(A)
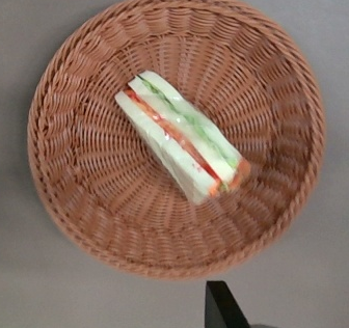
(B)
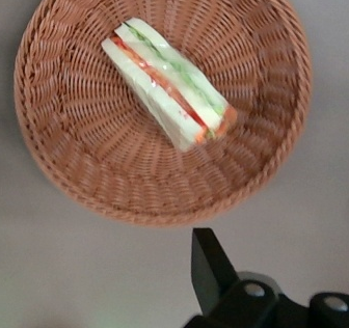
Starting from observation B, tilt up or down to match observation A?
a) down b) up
b) up
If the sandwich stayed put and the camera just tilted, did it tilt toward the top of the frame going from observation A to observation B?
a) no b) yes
a) no
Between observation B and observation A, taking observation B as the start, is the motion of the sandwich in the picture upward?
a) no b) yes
a) no
